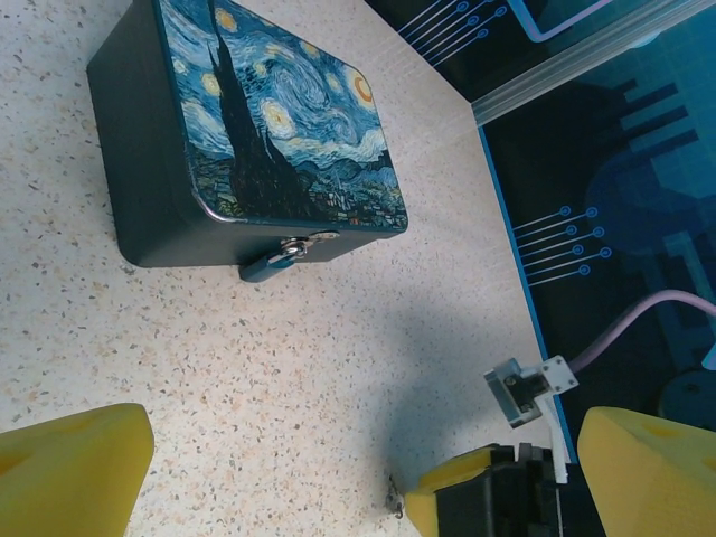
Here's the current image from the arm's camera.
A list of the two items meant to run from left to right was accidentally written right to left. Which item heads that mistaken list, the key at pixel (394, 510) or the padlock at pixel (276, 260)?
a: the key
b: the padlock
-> a: the key
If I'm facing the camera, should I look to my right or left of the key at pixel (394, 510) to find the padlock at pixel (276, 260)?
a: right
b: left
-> a: right
